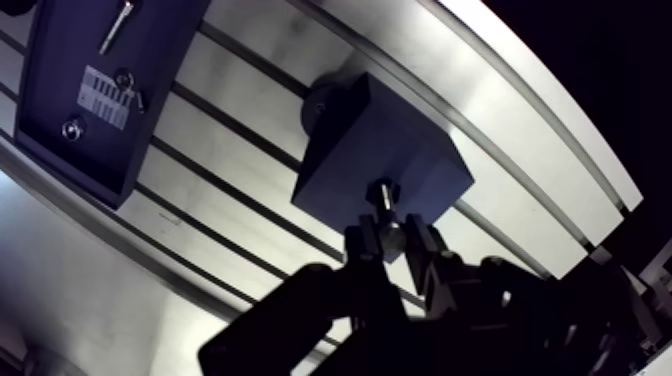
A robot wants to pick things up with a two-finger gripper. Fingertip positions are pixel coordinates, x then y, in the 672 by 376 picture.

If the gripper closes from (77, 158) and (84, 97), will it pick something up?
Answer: No

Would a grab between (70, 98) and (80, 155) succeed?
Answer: No

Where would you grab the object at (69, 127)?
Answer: [[51, 109], [101, 146]]

